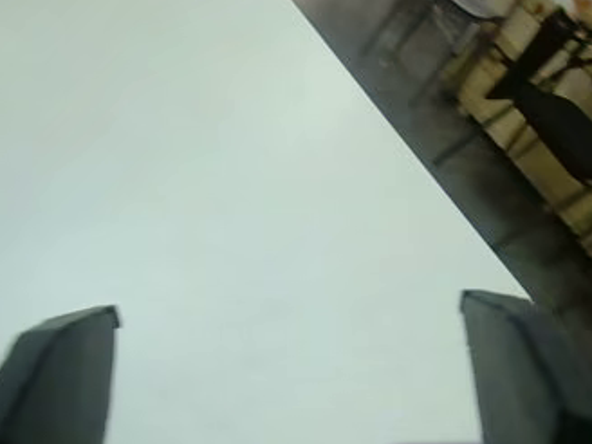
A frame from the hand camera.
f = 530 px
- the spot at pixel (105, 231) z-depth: 13 inches
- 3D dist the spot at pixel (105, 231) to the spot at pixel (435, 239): 13 inches
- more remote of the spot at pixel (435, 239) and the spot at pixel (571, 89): the spot at pixel (571, 89)
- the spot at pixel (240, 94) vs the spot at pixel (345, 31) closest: the spot at pixel (240, 94)
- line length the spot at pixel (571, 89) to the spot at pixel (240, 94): 93 inches
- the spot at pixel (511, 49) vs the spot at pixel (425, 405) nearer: the spot at pixel (425, 405)
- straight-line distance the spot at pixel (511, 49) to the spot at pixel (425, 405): 103 inches
